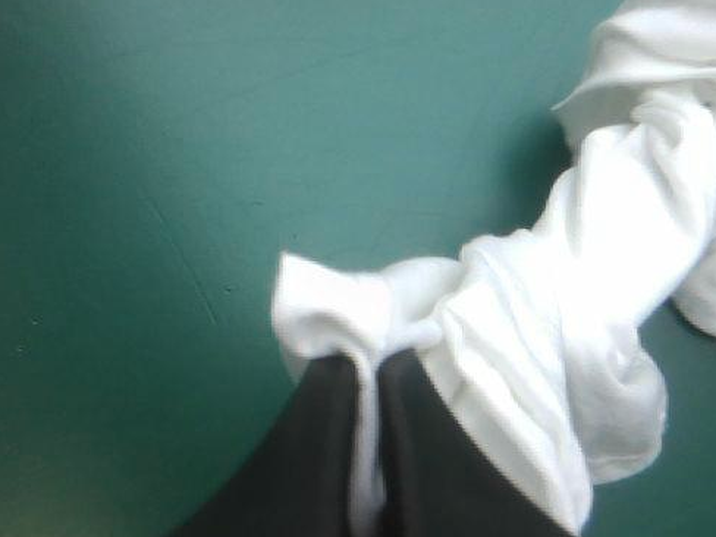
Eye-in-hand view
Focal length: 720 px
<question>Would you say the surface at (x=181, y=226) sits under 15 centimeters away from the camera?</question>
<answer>No.</answer>
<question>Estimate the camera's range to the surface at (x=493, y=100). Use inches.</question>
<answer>14.5 inches.</answer>
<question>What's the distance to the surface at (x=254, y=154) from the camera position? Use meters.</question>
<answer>0.360 meters.</answer>
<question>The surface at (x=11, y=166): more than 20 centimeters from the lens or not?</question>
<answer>Yes.</answer>
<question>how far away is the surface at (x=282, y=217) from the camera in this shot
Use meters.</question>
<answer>0.355 meters.</answer>
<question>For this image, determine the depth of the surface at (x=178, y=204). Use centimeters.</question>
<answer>35.4 centimeters.</answer>
